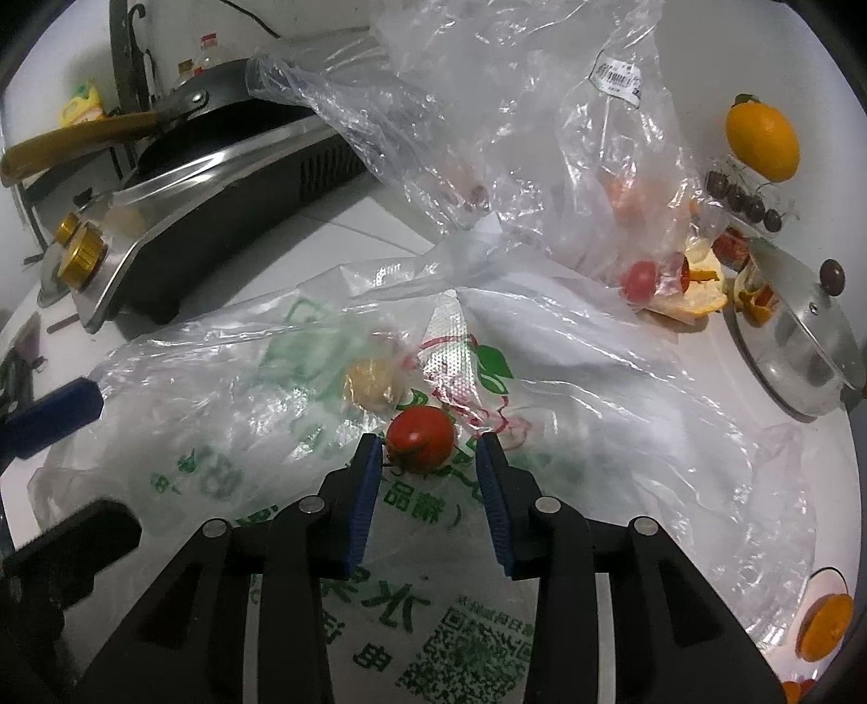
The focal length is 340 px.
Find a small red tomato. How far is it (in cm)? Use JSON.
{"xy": [422, 436], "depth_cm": 12.1}
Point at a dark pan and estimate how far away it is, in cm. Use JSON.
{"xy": [217, 117], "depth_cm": 21.9}
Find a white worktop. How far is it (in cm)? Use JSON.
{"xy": [335, 226], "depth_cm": 26.1}
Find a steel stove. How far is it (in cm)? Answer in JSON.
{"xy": [217, 217], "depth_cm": 17.8}
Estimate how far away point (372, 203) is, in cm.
28.7
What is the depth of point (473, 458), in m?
0.14
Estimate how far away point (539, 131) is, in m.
0.14
